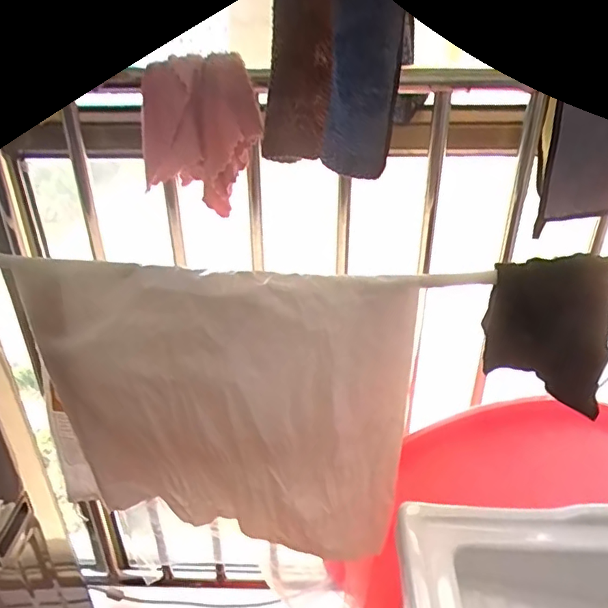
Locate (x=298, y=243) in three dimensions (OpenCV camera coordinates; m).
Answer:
(-0.007, -0.087, 0.756)

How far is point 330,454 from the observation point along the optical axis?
2.152ft

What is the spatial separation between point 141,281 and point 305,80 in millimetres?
303

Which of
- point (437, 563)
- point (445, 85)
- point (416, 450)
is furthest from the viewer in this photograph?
point (416, 450)

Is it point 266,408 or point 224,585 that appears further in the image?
point 224,585

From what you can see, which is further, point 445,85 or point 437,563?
point 445,85

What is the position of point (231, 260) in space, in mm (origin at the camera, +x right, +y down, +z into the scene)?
(-100, -60, 722)

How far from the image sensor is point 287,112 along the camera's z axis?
0.577m

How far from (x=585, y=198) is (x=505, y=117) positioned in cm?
14.9

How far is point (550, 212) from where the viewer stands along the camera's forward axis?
2.240 ft

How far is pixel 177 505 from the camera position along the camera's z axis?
27.63 inches

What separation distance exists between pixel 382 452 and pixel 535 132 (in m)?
0.440

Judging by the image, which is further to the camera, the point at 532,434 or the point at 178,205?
the point at 532,434

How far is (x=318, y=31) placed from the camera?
552 millimetres

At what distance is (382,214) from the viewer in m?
0.717

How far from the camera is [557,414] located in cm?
77.2

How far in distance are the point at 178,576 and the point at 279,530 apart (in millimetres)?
516

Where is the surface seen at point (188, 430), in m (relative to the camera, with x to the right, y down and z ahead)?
(-0.145, 0.158, 0.657)

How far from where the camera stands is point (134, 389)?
639 millimetres

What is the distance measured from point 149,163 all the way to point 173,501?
1.461ft

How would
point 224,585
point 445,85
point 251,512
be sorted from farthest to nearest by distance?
1. point 224,585
2. point 251,512
3. point 445,85

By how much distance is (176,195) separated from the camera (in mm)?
698

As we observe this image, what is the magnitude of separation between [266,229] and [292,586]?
2.537 feet
